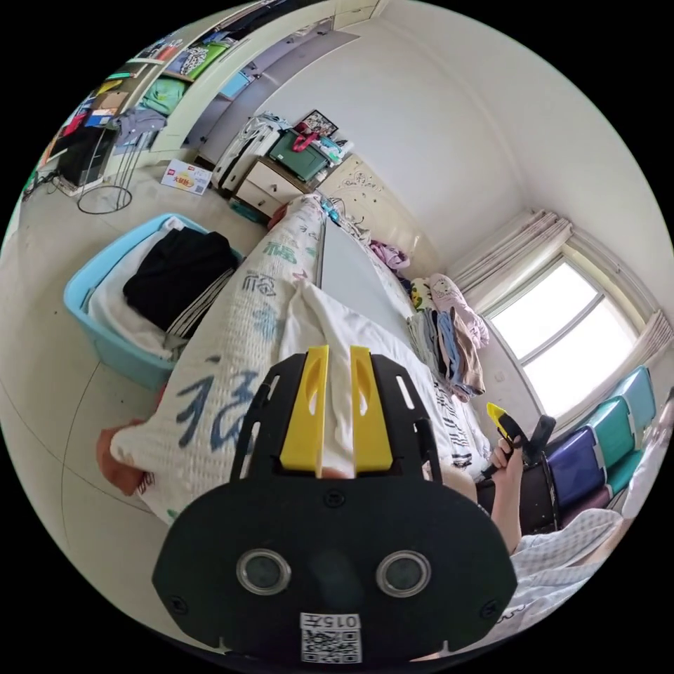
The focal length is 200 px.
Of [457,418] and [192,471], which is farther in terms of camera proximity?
[457,418]

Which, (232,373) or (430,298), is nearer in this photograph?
(232,373)

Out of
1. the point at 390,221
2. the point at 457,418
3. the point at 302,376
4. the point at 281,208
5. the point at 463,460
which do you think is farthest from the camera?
the point at 390,221

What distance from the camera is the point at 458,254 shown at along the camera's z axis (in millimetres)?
2396

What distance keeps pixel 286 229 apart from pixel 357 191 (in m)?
1.672

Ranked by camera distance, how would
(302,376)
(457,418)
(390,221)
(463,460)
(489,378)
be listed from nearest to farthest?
1. (302,376)
2. (463,460)
3. (457,418)
4. (489,378)
5. (390,221)

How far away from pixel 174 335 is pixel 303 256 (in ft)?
1.414

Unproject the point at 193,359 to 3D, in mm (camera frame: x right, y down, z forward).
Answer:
(-176, 20, 197)

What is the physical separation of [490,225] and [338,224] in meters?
2.375

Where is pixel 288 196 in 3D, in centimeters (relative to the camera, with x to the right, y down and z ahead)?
(-42.6, -120.8, 133.4)

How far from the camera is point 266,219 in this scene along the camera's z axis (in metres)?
1.465

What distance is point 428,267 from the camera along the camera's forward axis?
249.8cm

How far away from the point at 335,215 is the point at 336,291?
1.342 meters

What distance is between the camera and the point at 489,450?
1.007 metres

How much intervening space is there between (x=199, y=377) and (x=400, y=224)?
2545mm

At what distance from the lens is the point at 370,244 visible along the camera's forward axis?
2018 millimetres

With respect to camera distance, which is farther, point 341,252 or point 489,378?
point 489,378

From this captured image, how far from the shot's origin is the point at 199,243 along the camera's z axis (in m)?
0.487

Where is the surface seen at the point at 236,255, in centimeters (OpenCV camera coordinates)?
(-38.8, -32.7, 63.2)

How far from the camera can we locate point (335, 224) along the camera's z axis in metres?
1.384

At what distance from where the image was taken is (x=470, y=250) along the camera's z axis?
91.15 inches

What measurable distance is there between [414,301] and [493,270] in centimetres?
122.3

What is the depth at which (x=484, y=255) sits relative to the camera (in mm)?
2013
